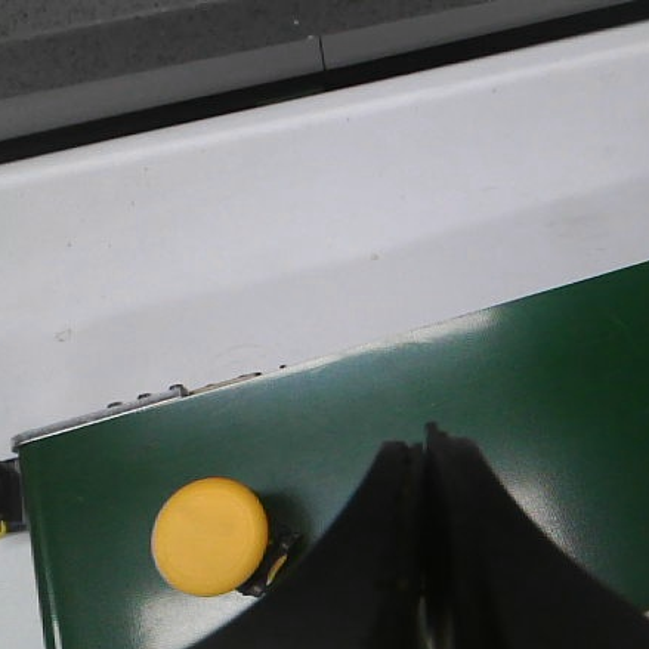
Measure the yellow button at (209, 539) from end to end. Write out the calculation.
Actual span ~ 4.3 cm
Edge pixels: (209, 478), (209, 595)
Span in pixels = 595 - 478 = 117 px
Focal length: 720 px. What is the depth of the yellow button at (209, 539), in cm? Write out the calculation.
Distance = focal length * actual span / span in pixels = 720 * 4.3 / 117 = 26.5 cm
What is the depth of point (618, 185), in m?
0.442
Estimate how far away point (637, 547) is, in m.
0.313
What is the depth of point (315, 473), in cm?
32.1
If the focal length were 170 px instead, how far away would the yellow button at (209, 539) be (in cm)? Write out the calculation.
Distance = focal length * actual span / span in pixels = 170 * 4.3 / 117 = 6.2 cm
